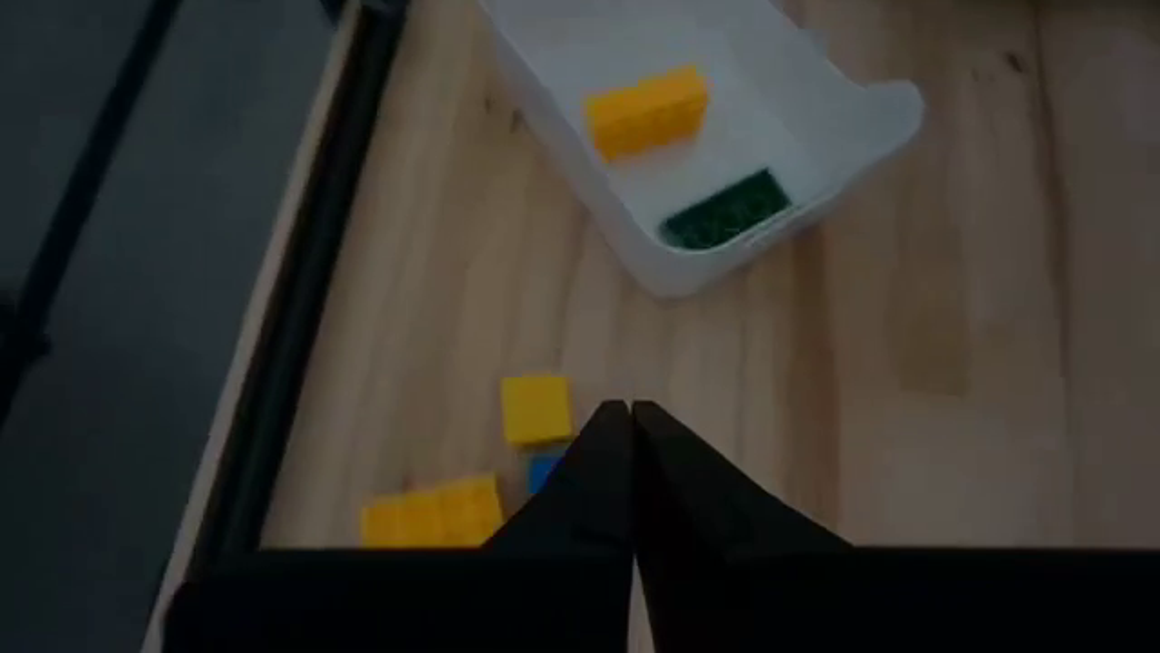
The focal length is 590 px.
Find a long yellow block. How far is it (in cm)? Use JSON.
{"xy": [646, 115], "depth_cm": 29.9}
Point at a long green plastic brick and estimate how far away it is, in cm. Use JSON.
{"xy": [718, 218], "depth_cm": 28.7}
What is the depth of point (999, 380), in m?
0.285
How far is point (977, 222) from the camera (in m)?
0.307
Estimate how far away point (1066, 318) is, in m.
0.291
